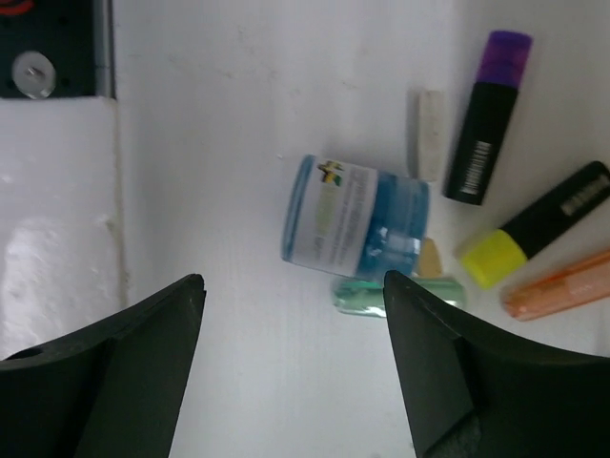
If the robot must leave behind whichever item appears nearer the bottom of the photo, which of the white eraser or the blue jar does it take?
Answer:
The white eraser.
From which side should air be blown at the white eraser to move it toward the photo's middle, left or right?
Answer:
Right.
